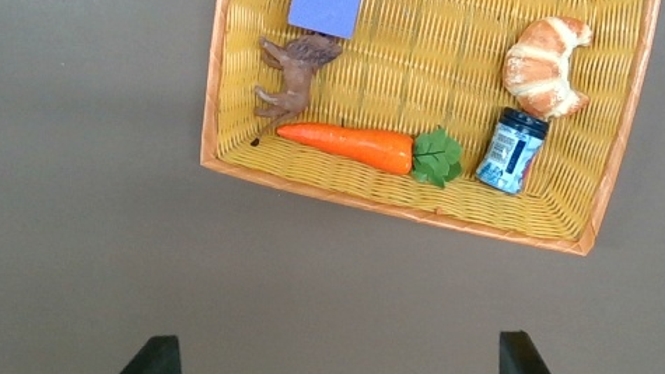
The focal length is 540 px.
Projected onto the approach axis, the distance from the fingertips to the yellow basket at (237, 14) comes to 36.2 centimetres.
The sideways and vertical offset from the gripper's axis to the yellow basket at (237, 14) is 11.7 centimetres to the left and 14.0 centimetres up.
